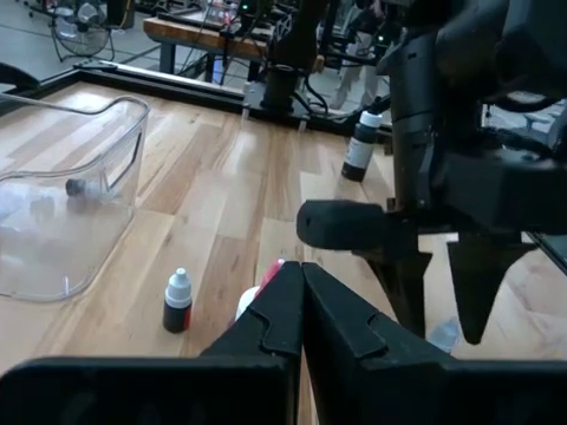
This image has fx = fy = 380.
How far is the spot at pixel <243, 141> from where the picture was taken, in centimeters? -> Its depth is about 60.5 centimeters.
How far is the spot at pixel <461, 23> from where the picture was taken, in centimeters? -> Its depth is about 20.8 centimeters.
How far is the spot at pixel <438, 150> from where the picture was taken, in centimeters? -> Its depth is about 23.5 centimeters.
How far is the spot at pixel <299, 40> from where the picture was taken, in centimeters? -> Its depth is about 61.4 centimeters.
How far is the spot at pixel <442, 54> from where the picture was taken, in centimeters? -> Its depth is about 22.5 centimeters.
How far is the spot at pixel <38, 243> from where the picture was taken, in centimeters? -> Its depth is about 30.2 centimeters.
